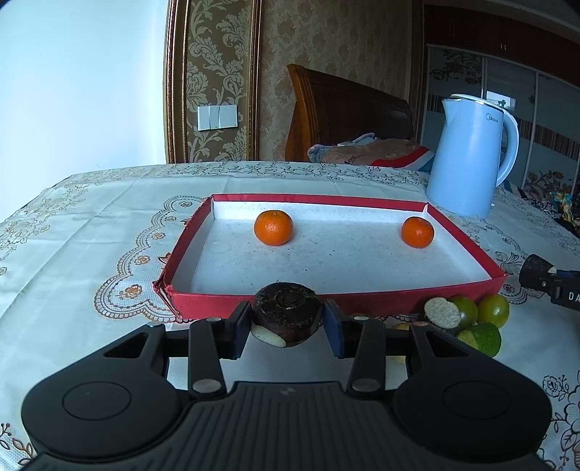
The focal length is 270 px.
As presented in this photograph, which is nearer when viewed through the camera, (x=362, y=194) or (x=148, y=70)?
(x=362, y=194)

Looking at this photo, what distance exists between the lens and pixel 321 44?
1.214 meters

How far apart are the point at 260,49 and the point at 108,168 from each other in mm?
758

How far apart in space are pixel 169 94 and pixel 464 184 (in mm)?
854

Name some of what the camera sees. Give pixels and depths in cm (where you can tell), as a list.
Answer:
- dark round water chestnut [288,313]
- red tray [225,301]: 18.1 cm

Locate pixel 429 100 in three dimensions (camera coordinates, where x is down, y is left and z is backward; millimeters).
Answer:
(-1925, -1946, -2971)

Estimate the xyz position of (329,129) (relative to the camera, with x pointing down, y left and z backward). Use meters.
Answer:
(-0.574, -0.221, -1.310)

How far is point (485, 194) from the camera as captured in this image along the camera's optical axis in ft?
1.379

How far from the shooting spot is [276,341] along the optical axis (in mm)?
125

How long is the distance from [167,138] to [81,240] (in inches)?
24.23

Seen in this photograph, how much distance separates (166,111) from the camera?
744 millimetres

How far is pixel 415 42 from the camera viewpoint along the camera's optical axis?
2117mm

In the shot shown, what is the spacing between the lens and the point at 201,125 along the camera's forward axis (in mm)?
870

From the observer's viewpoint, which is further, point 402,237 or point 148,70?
point 148,70

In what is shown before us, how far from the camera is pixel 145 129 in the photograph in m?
0.747

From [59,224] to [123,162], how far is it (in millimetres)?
518

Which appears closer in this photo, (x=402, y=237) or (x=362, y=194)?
(x=402, y=237)

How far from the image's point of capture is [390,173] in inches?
25.63
